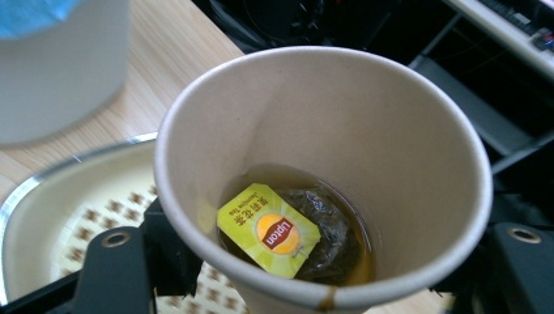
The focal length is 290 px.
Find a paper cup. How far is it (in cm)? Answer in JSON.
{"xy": [327, 172], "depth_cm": 13.0}
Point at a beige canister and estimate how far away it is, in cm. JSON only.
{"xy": [58, 216], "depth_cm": 14.5}
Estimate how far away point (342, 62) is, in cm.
8.9
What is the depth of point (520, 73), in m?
1.546
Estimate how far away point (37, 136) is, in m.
0.265
